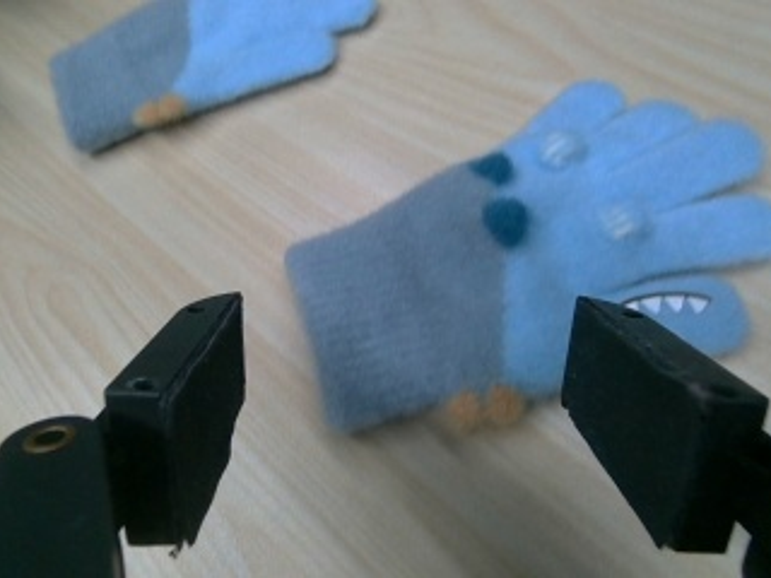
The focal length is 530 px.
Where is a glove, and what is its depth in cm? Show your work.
Location: (586, 210)
Endpoints: (306, 328), (724, 195)
Size in the image = sqrt((724 - 306)^2 + (328 - 195)^2) = 439 px
Real size: about 12.1 cm
Depth = focal length * real size / size in the image = 530 * 12.1 / 439 = 14.6 cm
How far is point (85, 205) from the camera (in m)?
0.20
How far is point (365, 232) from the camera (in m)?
0.15
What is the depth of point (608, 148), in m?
0.15
